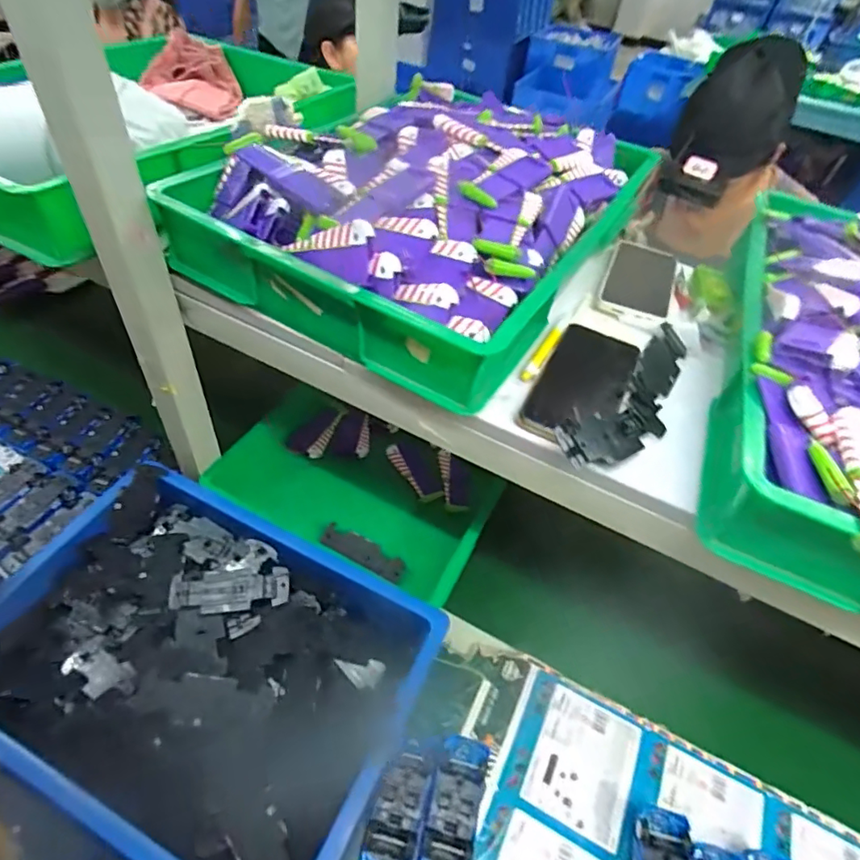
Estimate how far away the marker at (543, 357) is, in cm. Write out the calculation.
Edges: (559, 327), (523, 381)
Actual size parallel to the image plane ≈ 6.3 cm
Apparent size = √((559 − 523)² + (381 − 327)²) = 65 px
Focal length ≈ 530 px
Depth = focal length × actual size ÷ apparent size = 530 × 6.3 ÷ 65 = 51.4 cm
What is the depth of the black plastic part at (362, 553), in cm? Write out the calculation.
Edges: (323, 530), (403, 575)
Actual size parallel to the image plane ≈ 12.6 cm
Apparent size = √((403 − 323)² + (575 − 530)²) = 92 px
Depth = focal length × actual size ÷ apparent size = 530 × 12.6 ÷ 92 = 72.6 cm
